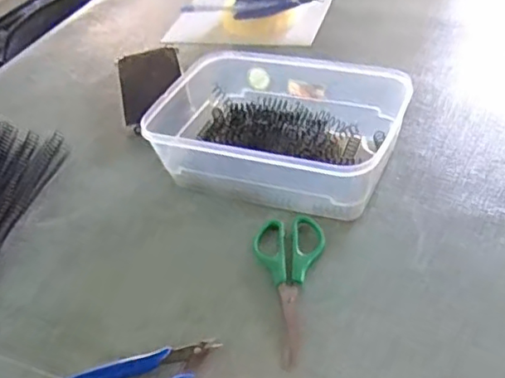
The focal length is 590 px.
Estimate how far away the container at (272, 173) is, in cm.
58.4
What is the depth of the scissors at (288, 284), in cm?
47.9
